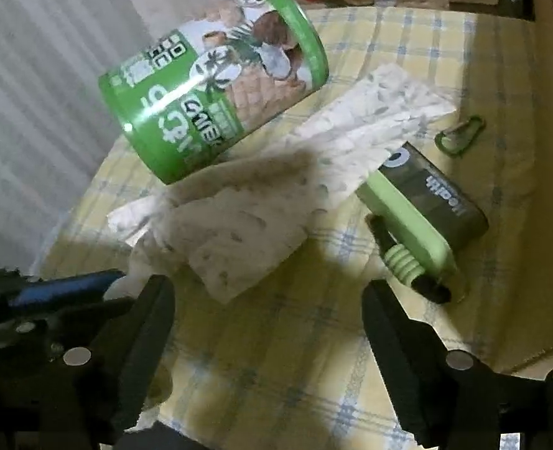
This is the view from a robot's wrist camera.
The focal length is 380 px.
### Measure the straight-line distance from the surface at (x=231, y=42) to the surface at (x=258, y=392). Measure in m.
0.210 metres.

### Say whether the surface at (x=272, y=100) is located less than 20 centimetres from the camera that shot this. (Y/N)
N.

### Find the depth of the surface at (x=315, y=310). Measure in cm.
20.9 centimetres.

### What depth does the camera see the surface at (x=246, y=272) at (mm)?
219 millimetres.

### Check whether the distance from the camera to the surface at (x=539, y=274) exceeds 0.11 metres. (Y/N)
Y.

